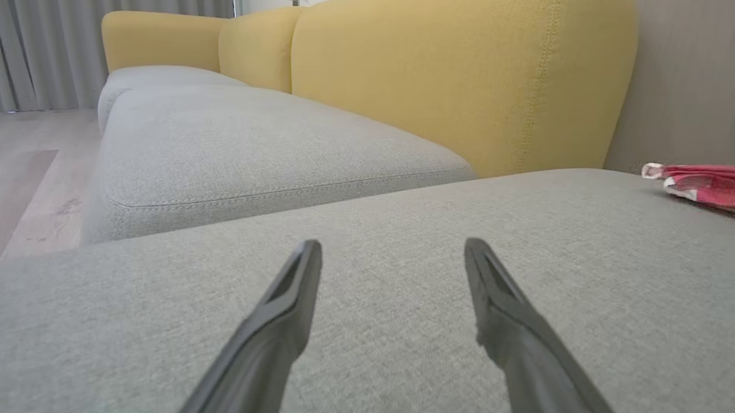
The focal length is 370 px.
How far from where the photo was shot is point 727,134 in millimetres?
610

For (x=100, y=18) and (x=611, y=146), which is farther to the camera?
(x=100, y=18)

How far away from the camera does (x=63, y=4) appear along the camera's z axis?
2.599 metres

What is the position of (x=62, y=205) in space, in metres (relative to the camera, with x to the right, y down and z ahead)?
(-0.962, -0.004, 1.184)

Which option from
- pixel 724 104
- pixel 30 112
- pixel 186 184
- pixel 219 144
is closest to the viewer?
pixel 186 184

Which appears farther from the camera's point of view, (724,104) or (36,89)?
(36,89)

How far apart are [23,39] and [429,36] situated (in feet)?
10.288

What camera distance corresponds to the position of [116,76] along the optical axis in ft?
5.656

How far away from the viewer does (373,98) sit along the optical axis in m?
0.977

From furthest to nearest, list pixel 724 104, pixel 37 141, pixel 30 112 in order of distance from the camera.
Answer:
1. pixel 30 112
2. pixel 37 141
3. pixel 724 104

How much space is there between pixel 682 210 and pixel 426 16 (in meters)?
0.639

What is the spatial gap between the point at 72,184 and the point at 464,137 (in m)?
1.415

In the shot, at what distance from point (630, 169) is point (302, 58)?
111.2 centimetres

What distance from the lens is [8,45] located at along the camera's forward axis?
251.1cm

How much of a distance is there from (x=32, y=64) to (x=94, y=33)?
1.508 ft

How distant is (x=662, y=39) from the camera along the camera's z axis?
0.665 metres

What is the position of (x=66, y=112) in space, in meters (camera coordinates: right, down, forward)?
(-2.116, -0.664, 2.660)

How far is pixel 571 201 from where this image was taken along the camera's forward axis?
329mm

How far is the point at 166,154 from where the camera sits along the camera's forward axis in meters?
0.480

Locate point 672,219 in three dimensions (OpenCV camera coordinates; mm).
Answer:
(261, 11, 291)

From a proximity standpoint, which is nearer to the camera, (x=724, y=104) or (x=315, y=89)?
(x=724, y=104)

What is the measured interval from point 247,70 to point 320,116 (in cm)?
133.4

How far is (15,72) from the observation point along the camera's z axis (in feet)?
8.427
